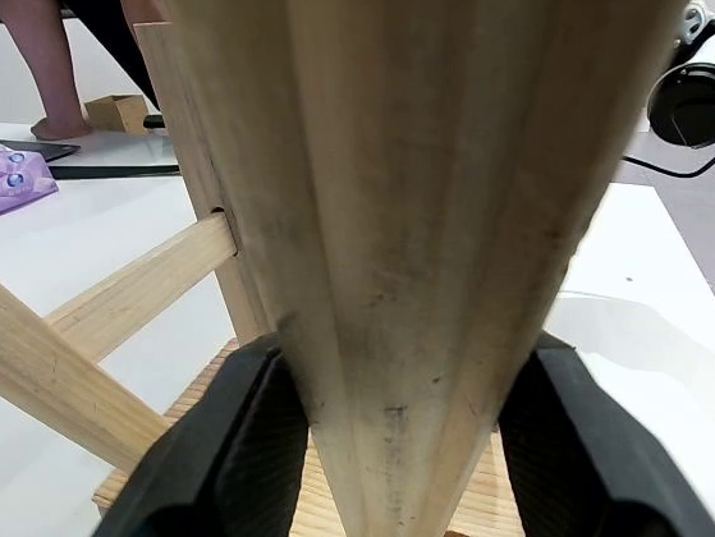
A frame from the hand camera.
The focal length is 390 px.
Looking through the camera, the spot at pixel (352, 491) is about 0.102 m away.
Of the spot at pixel (402, 440) and the spot at pixel (688, 265), the one sitting further away is the spot at pixel (688, 265).
The distance between the lens and the spot at pixel (569, 384) is 0.061 m.
In this image, the depth of the spot at pixel (455, 431) is roughly 0.075 m.
Between the spot at pixel (455, 431) and the spot at pixel (271, 65), the distance is 0.069 m.
Comparing the spot at pixel (367, 366) with the spot at pixel (271, 65), the nearer to the camera is the spot at pixel (271, 65).
